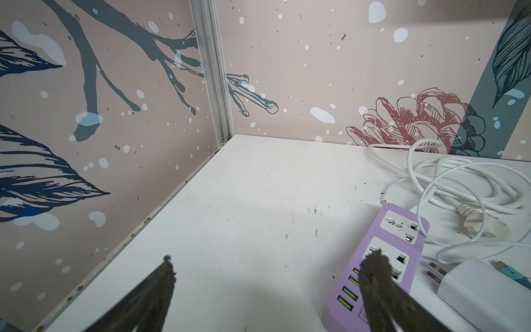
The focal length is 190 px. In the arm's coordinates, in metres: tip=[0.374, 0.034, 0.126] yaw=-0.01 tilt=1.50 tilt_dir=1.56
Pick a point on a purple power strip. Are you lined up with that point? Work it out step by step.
Purple power strip: pixel (343, 317)
Spot straight below the gripper: below the picture
Gap right in the picture ≈ 0.062 m
Gap up in the picture ≈ 0.014 m
Picture right, in the arm's axes = (cos(yaw), sin(yaw)) = (cos(-0.01), sin(-0.01)) = (1.000, -0.010)
Picture up, in the arm's axes = (-sin(yaw), cos(yaw)) = (0.010, 1.000)
Move = gap right × picture right + gap up × picture up = 0.062 × (1.000, -0.010) + 0.014 × (0.010, 1.000) = (0.062, 0.013) m
Target = tip + move = (0.374, 0.034) + (0.062, 0.013) = (0.436, 0.047) m
Distance to move = √(0.062² + 0.013²) = 0.063 m
Lined up (within 0.02 m)? 0.063 ≥ 0.02, so no
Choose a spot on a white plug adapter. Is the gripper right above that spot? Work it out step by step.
White plug adapter: pixel (484, 298)
Spot straight below the gripper: below the picture
Gap right in the picture ≈ 0.189 m
Gap up in the picture ≈ 0.025 m
Picture right, in the arm's axes = (cos(yaw), sin(yaw)) = (cos(-0.01), sin(-0.01)) = (1.000, -0.010)
Picture up, in the arm's axes = (-sin(yaw), cos(yaw)) = (0.010, 1.000)
Move = gap right × picture right + gap up × picture up = 0.189 × (1.000, -0.010) + 0.025 × (0.010, 1.000) = (0.189, 0.023) m
Target = tip + move = (0.374, 0.034) + (0.189, 0.023) = (0.563, 0.057) m
Distance to move = √(0.189² + 0.023²) = 0.190 m
Lined up (within 0.02 m)? 0.190 ≥ 0.02, so no
